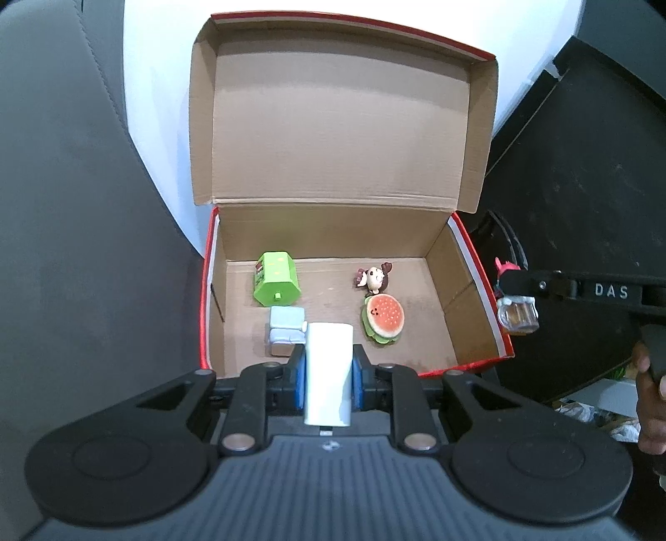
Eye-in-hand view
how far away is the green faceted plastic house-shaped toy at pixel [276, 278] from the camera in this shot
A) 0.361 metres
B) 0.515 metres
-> A
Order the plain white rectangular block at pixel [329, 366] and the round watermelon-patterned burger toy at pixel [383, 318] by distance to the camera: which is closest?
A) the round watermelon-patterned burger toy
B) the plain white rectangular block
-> B
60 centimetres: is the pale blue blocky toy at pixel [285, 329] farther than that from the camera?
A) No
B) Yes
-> A
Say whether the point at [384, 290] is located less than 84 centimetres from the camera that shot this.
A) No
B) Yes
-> B
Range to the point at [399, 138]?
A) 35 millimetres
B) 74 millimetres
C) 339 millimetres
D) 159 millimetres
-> C
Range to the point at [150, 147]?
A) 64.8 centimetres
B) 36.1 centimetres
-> B
